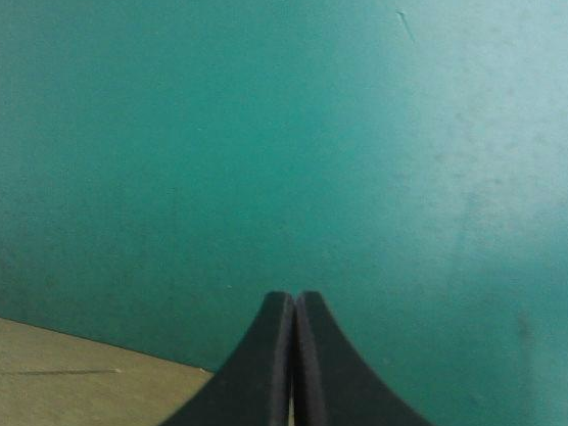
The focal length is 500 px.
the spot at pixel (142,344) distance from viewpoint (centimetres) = 31.8
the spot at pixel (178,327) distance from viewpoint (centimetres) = 30.4
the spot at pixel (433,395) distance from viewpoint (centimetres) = 22.8
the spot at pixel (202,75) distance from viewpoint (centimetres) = 29.7
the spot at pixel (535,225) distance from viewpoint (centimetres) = 20.7
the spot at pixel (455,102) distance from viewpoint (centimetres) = 22.4
